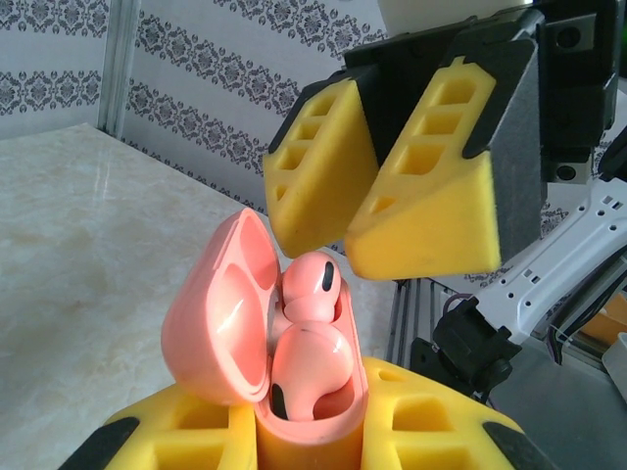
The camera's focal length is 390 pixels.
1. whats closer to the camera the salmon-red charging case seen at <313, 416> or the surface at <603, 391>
the salmon-red charging case seen at <313, 416>
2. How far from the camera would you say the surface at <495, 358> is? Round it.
17 inches
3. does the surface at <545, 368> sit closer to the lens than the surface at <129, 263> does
no
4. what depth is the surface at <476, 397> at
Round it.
20 inches
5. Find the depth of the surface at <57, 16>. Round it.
25 inches
